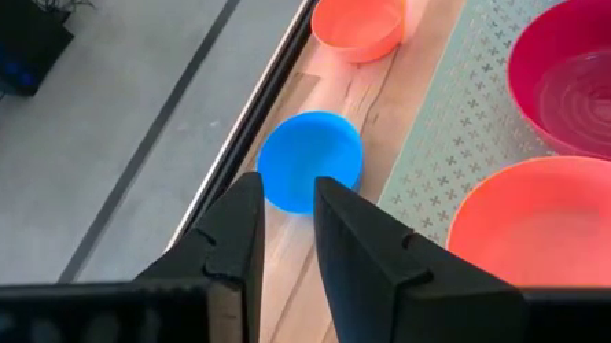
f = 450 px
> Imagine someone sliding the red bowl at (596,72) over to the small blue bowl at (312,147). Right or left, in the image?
left
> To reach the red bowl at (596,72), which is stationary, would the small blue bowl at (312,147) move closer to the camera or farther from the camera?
closer
